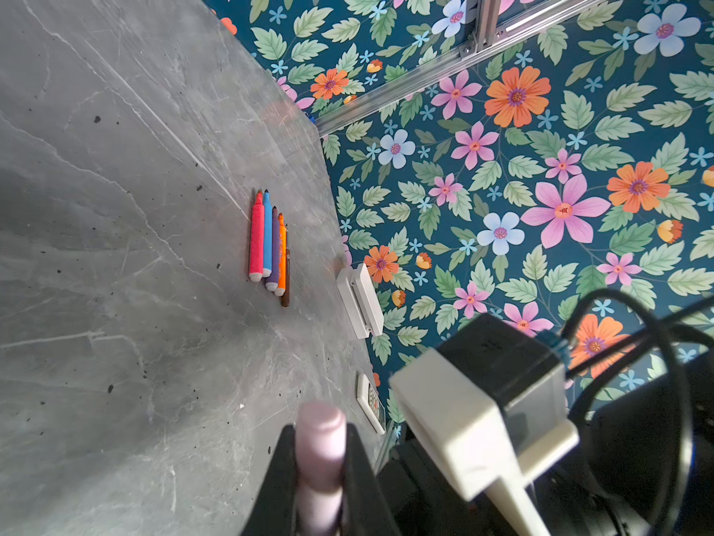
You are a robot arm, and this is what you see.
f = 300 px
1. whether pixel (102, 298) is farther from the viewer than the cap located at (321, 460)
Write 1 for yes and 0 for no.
1
